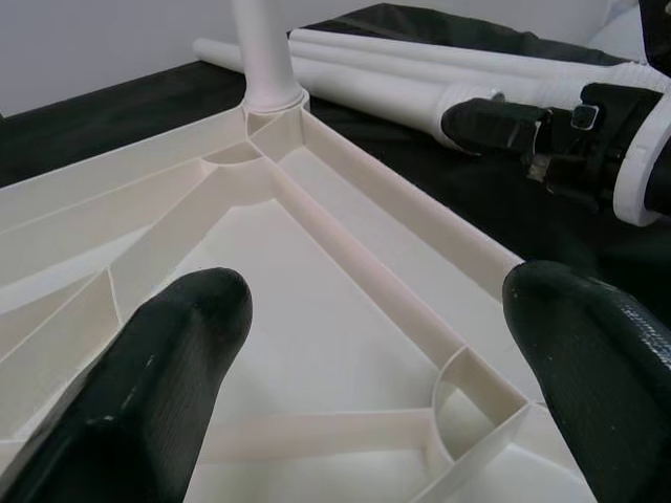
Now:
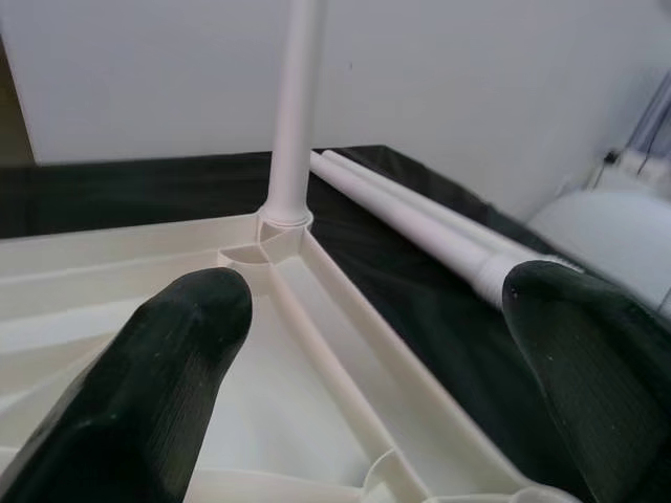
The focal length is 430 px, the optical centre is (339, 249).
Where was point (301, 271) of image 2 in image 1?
[308, 162]
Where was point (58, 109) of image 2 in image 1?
out of view
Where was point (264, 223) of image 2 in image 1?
[250, 114]
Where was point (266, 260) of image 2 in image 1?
[260, 154]
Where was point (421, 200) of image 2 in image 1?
[439, 44]
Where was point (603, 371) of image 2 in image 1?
on the gripper
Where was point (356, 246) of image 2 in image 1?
[371, 120]
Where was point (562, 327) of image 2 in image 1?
on the gripper
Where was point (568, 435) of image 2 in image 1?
on the gripper
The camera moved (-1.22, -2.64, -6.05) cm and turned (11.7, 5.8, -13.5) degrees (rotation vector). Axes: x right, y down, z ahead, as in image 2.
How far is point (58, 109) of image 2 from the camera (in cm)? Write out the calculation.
Same point in image 1: out of view, so can't triangulate
Estimated depth ≈ 49.3 cm
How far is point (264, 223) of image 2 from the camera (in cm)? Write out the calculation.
Same point in image 1: (250, 114)
Lens distortion: small
Without the rotation = (250, 114) rotated by (-11.7, -5.8, 13.5) degrees = (232, 182)
Parallax in y = 182 − 223 = -41 px
Pixels from centre = 182 − 249 = -67 px
Depth = (focal length × move down − pixels from centre × move ahead) ÷ parallax = (430 × (-2.64) − (-67) × (-6.05)) ÷ (-41) = (-1135.2 − 405.35) ÷ (-41) = -1540.55 ÷ (-41) = 37.6 cm
